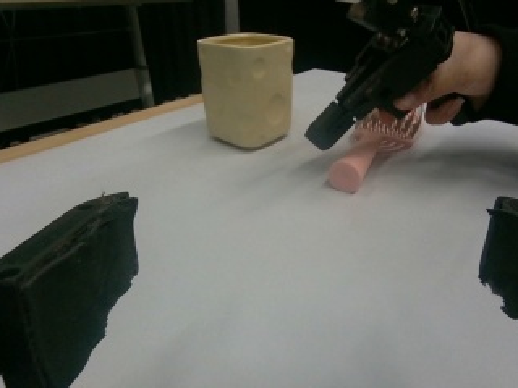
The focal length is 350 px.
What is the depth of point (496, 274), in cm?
8.4
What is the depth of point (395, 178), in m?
0.34
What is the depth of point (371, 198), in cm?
31.3
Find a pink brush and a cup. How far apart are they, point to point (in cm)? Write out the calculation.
Pink brush: pixel (381, 138), depth ~ 36.9 cm
Cup: pixel (245, 60), depth ~ 33.7 cm
Offset across the image ~ 15.6 cm
Depth offset = 36.9 - 33.7 = 3.2 cm
Straight-line distance = sqrt(offset across the image**2 + depth offset**2) = sqrt(15.6**2 + 3.2**2) = 15.9 cm
